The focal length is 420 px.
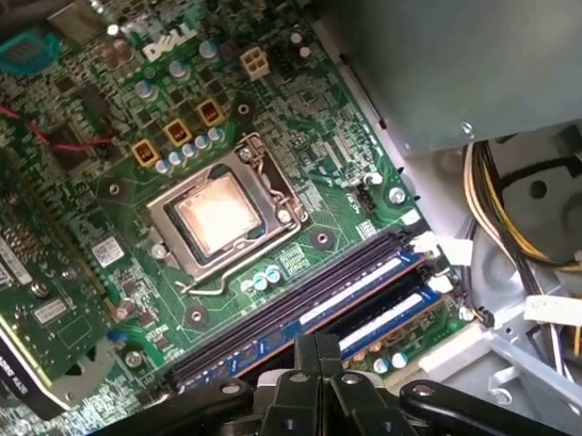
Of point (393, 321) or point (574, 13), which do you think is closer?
point (574, 13)

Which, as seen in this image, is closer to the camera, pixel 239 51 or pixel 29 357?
pixel 29 357

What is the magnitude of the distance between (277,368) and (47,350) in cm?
9.6

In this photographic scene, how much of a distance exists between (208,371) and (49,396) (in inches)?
3.00

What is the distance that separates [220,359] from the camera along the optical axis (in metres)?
0.207

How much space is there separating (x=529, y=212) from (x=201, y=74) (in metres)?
0.187

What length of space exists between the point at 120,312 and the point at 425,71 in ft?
0.556

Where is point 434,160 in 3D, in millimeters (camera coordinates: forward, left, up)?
(225, -76, 30)

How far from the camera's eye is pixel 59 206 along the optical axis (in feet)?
0.672

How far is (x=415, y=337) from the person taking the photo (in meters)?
0.222

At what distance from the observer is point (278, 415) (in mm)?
92

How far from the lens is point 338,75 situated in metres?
0.209

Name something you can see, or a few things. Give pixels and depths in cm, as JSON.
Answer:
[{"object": "CPU socket", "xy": [219, 209], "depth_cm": 20.5}]

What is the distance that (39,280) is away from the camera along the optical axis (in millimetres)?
164

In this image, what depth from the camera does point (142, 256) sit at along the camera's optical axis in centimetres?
20.9

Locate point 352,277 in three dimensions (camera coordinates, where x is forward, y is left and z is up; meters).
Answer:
(0.209, -0.030, -0.030)

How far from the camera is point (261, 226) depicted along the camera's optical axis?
20.8cm

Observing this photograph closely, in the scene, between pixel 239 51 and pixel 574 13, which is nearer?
pixel 574 13
